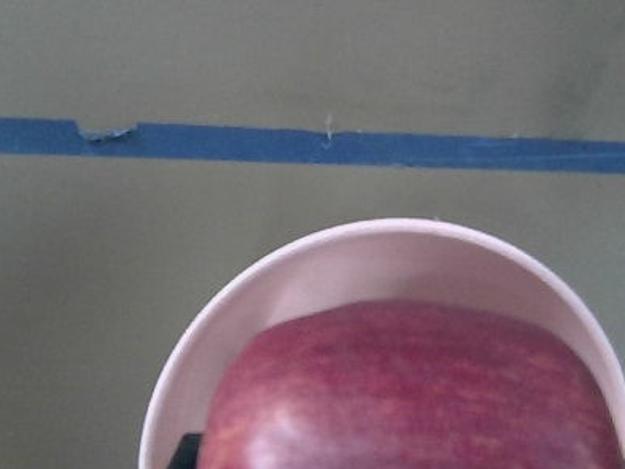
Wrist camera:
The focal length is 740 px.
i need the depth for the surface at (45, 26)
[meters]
Approximately 0.22 meters
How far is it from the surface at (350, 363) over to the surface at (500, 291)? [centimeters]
Approximately 11 centimeters
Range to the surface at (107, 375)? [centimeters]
Approximately 22 centimeters
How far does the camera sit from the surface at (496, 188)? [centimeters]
Approximately 23 centimeters
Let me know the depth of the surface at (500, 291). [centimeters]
Approximately 22 centimeters
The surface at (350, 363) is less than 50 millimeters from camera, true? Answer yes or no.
No
